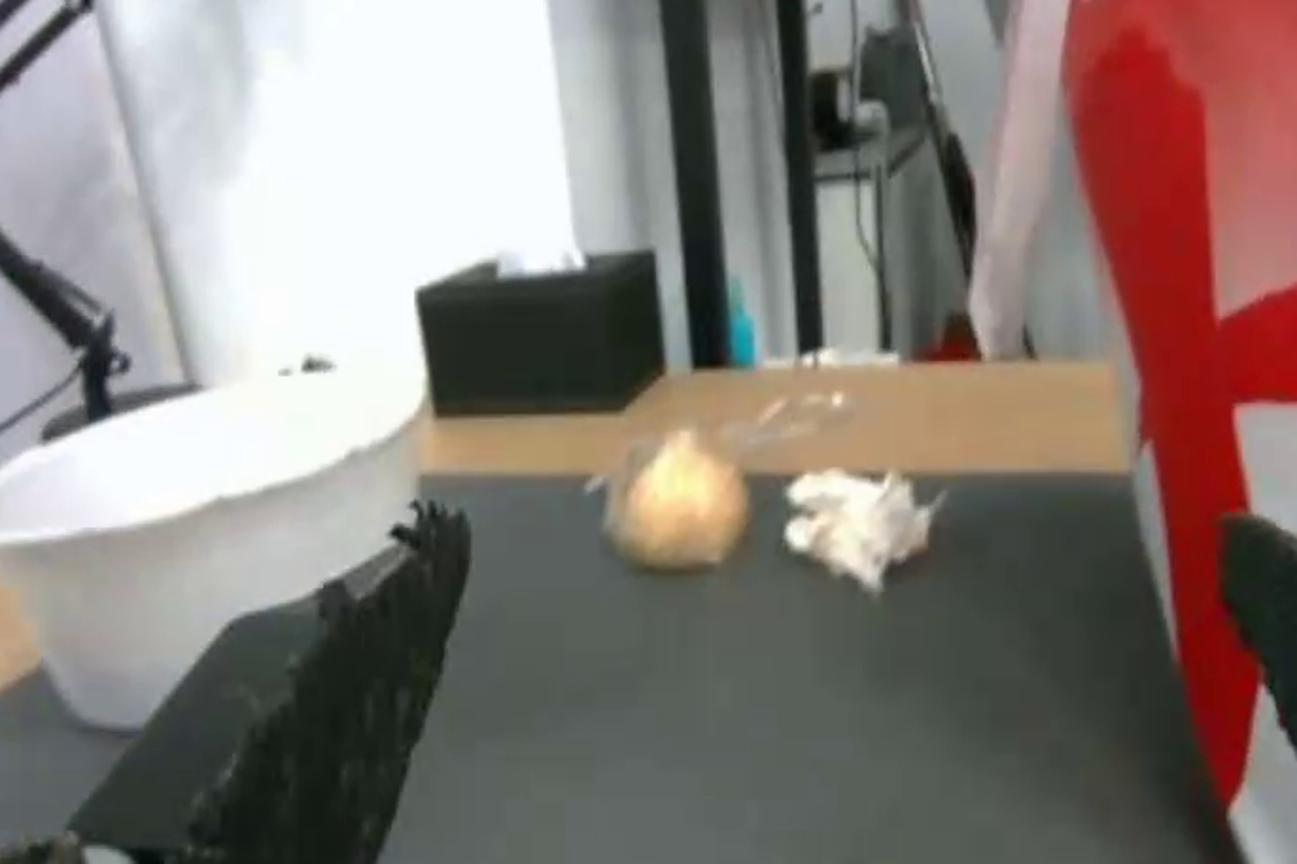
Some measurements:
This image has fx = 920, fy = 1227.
The black tissue box — real length (mm)? Return JSON. -> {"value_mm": 223}
